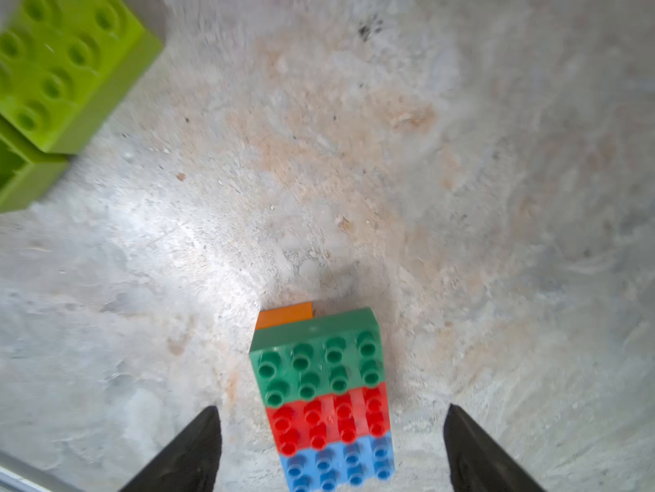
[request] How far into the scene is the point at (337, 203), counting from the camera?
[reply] ~15.6 centimeters.
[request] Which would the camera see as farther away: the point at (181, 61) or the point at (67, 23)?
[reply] The point at (181, 61).
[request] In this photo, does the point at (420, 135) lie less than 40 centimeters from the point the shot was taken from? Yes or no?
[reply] Yes.
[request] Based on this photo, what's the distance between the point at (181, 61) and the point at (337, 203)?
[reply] ~9.8 centimeters.
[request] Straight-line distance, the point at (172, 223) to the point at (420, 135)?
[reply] ~14.2 centimeters.
